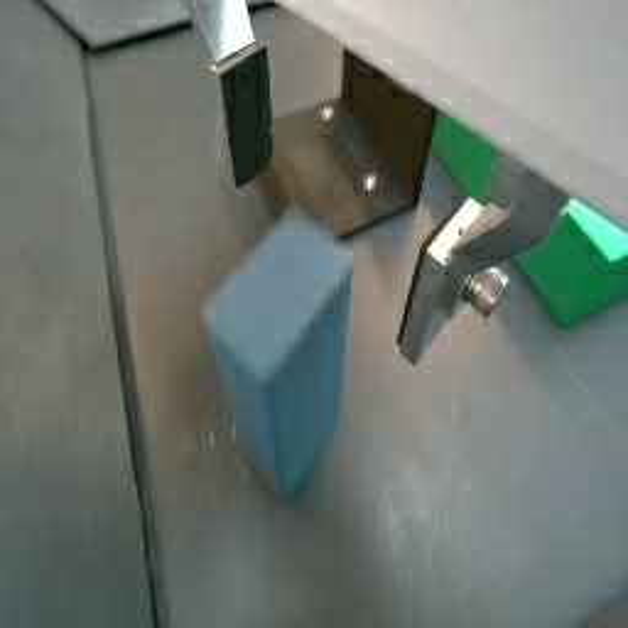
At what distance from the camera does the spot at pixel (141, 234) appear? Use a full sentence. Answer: From where the picture was taken, the spot at pixel (141, 234) is about 28.8 cm away.
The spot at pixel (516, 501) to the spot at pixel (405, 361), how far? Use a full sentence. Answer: The spot at pixel (405, 361) lies at a distance from the spot at pixel (516, 501) of about 8.0 cm.
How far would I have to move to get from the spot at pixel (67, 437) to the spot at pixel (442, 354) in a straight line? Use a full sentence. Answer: distance from the spot at pixel (67, 437) to the spot at pixel (442, 354) is roughly 20.9 cm
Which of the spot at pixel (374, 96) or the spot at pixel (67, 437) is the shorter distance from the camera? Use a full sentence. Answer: Looking at the spot at pixel (374, 96) and the spot at pixel (67, 437), what sits nearer the lens is the spot at pixel (67, 437).
